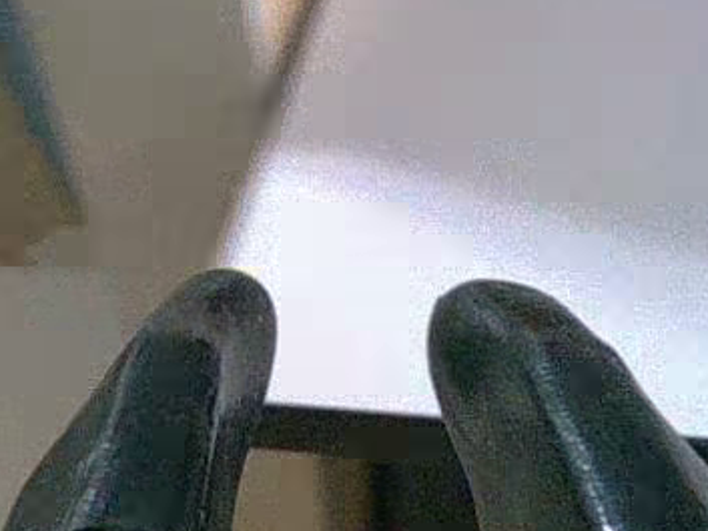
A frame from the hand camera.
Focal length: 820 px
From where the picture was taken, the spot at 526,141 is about 0.25m away.
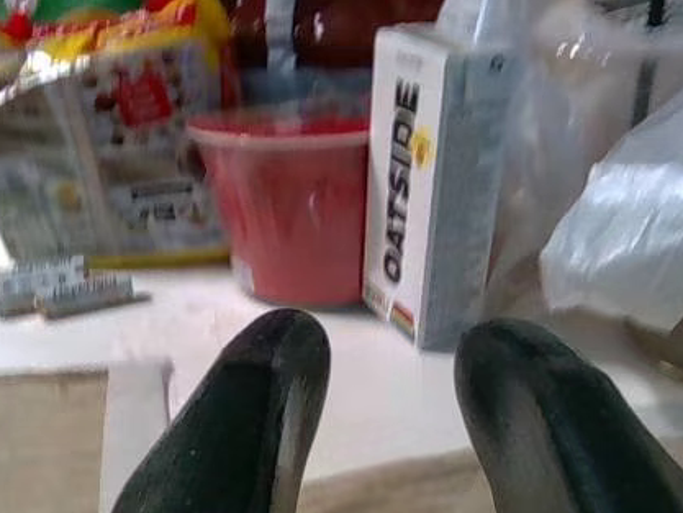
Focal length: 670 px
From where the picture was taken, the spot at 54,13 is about 0.41m away.
